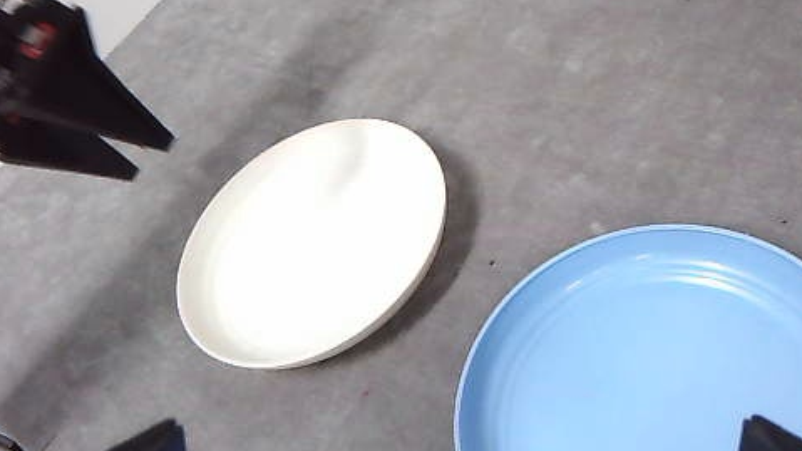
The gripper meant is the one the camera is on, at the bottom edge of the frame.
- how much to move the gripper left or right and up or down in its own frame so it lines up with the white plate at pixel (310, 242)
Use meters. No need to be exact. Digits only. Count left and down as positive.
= (0.11, 0.11)
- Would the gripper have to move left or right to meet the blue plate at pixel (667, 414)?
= right
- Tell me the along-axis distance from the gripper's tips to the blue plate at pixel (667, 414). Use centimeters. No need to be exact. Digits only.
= 21
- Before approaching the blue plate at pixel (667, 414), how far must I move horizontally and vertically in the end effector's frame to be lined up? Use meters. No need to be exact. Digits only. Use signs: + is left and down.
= (-0.10, 0.13)
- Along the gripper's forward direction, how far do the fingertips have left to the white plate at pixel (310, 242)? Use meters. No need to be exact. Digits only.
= 0.39
